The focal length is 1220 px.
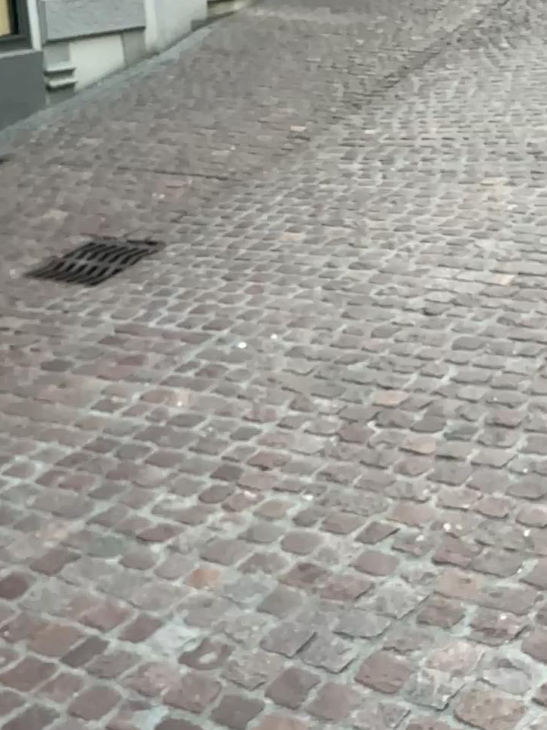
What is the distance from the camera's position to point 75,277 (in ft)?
16.2

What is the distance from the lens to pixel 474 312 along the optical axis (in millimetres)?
3963

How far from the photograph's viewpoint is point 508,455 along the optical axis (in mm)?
3027

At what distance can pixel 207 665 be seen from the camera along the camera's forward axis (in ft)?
7.73

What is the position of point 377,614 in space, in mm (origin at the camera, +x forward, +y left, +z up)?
(2441, -210, -503)

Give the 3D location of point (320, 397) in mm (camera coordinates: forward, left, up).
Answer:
(3498, -135, -94)

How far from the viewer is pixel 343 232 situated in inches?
192

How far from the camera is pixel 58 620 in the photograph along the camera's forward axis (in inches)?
101

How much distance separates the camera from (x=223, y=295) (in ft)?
14.6

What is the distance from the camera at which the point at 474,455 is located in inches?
120

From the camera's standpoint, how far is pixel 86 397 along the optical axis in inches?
147
